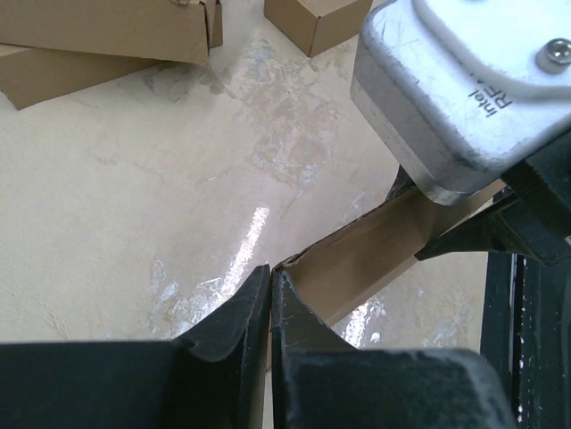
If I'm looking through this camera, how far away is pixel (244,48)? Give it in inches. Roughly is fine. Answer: 19 inches
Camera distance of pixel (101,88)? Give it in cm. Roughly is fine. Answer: 41 centimeters
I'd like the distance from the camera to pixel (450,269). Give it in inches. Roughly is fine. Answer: 15 inches
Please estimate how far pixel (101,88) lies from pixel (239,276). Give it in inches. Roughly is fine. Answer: 11 inches
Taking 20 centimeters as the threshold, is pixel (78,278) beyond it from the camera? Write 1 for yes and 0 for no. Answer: 1
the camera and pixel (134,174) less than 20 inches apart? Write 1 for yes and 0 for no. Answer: 1
